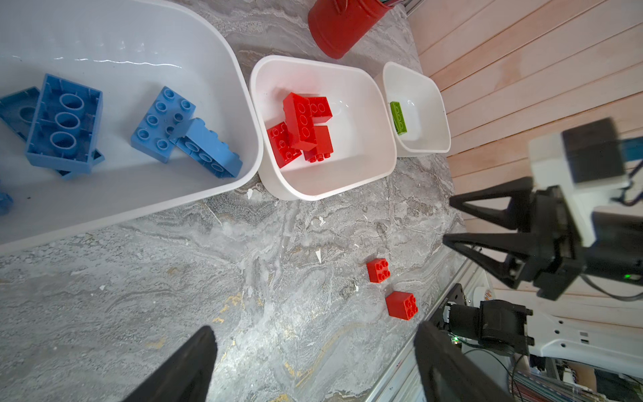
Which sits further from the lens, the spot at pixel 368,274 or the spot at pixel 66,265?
The spot at pixel 368,274.
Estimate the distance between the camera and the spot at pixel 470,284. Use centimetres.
Around 60.7 cm.
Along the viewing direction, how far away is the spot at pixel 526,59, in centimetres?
Around 52.4 cm.
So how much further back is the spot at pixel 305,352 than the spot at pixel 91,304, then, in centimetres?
Around 10.9 cm.
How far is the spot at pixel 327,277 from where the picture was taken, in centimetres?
Around 33.4 cm.
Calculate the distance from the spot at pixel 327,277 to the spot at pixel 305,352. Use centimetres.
Around 9.5 cm.
